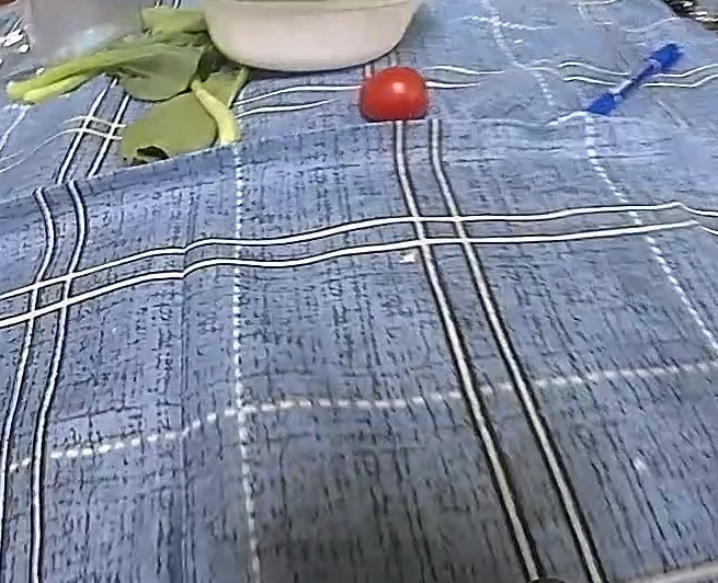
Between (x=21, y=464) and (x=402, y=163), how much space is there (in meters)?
0.19

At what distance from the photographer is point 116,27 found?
40.8 cm

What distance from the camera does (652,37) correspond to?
0.41 m

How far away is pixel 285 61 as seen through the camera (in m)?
0.35

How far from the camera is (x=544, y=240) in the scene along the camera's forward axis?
0.25 meters

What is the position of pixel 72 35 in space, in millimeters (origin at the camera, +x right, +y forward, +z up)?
(-195, 398, 174)

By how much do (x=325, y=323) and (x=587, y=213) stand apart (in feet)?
0.38

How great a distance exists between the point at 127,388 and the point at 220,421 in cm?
3.8

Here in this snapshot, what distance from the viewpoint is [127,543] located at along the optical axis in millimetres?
168

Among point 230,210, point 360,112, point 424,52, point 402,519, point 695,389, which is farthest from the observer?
point 424,52

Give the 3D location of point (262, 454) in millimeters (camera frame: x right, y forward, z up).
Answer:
(-28, 186, -45)

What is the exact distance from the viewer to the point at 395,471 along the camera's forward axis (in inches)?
7.06

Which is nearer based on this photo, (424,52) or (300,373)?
(300,373)

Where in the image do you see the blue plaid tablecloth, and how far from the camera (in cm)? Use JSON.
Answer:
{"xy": [524, 356], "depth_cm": 20.7}

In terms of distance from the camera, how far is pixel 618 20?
1.396 feet

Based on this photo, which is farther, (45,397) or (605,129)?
(605,129)

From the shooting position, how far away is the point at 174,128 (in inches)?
12.90

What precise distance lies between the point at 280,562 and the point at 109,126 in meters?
0.27
